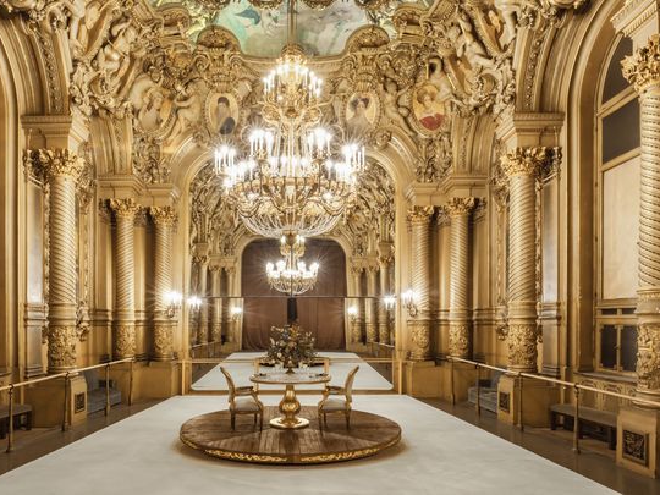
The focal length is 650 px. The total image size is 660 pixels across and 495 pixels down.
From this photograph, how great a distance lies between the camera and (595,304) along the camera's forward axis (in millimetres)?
9266

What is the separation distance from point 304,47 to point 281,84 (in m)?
5.13

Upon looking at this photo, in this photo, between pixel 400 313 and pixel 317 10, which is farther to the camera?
pixel 400 313

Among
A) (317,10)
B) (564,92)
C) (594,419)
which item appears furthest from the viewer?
(317,10)

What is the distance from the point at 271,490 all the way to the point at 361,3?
8952 mm

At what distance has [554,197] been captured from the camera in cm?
993

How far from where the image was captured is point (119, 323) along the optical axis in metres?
13.3

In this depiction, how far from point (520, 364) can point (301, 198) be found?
4128 mm

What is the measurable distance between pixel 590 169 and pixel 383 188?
12.2 m

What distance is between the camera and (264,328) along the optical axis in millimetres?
33415

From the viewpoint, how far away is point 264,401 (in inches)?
517

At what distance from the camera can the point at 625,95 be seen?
8.69 meters

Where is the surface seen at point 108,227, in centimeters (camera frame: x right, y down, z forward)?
(-475, -42, 1358)

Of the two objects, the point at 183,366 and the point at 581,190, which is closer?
the point at 581,190

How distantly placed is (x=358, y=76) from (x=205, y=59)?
3.27 meters

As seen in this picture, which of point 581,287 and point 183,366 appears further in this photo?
point 183,366

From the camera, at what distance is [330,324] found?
34475 millimetres

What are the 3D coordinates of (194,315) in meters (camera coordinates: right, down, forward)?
(-5.09, 2.58, 24.09)

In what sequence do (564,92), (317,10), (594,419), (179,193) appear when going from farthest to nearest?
(179,193)
(317,10)
(564,92)
(594,419)

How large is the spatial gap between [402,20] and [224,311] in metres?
20.2

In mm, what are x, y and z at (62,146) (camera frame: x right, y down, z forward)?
(-3990, -1517, 9440)

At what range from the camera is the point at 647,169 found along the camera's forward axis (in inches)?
264

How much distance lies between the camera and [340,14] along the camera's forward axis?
12913 millimetres
